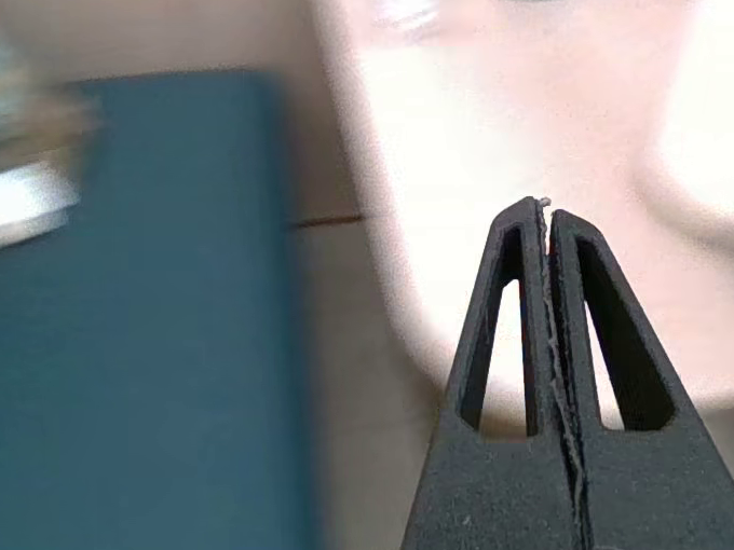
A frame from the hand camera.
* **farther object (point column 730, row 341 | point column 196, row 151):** point column 196, row 151
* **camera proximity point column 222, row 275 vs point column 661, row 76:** point column 661, row 76
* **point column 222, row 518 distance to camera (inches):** 30.2
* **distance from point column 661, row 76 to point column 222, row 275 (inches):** 26.0
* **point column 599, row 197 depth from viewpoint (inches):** 26.4
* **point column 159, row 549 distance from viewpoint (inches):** 29.5
